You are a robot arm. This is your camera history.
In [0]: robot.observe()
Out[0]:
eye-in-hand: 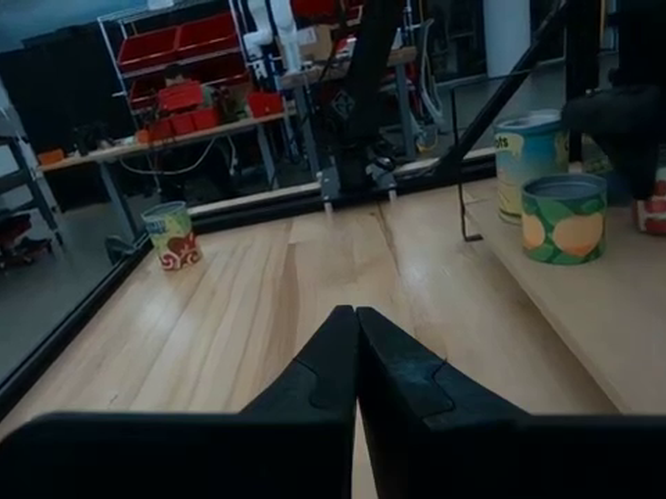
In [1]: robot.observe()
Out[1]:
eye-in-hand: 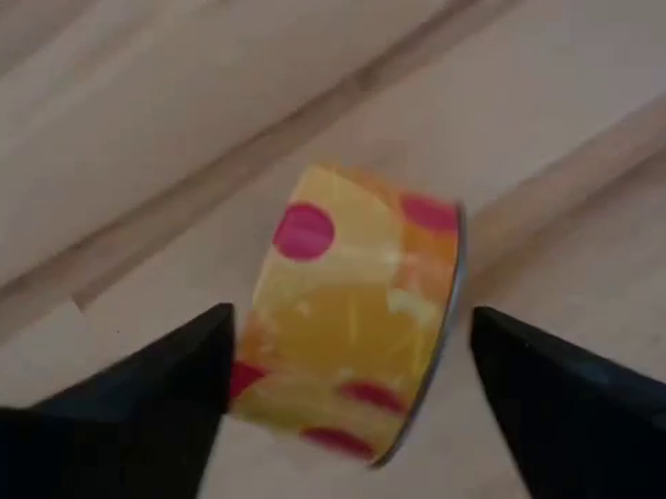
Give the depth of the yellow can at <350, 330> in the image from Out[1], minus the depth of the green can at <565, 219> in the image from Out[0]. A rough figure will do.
-27 cm
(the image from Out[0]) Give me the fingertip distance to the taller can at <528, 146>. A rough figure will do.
38 cm
